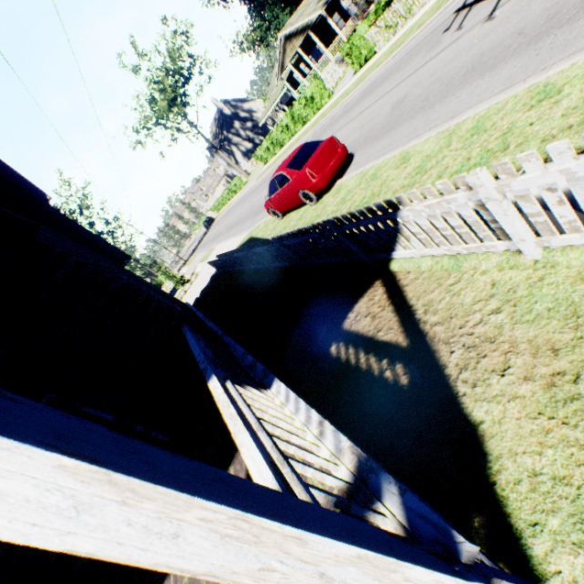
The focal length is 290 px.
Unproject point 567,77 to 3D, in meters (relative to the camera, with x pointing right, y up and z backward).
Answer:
(3.85, 2.99, -4.09)

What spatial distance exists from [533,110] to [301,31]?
3457 centimetres

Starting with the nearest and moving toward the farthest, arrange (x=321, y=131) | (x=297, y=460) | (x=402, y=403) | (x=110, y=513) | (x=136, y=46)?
(x=110, y=513)
(x=297, y=460)
(x=402, y=403)
(x=321, y=131)
(x=136, y=46)

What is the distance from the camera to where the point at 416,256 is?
4.45 meters

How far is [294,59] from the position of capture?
3692 cm

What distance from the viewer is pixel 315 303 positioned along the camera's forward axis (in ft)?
21.0

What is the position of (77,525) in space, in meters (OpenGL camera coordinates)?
(-0.50, -0.54, -0.68)

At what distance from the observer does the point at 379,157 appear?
832cm

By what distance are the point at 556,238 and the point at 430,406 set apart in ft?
6.69

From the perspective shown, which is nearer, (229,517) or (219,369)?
(229,517)

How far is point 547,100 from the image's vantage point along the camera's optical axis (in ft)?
13.6

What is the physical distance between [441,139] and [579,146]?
290cm

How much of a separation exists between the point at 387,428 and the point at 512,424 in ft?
4.15

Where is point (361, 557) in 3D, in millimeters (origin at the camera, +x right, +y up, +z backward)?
(249, -947, -1047)

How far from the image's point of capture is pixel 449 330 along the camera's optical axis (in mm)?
3467

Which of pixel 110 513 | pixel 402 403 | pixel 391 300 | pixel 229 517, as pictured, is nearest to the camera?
pixel 110 513

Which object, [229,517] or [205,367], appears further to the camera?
[205,367]

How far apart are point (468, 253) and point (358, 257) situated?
2.02 m

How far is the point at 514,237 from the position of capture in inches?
117

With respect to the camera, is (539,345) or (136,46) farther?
(136,46)

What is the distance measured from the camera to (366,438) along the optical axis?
3.54 metres

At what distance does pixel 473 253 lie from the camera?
3.68 meters

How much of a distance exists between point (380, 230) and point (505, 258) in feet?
5.26
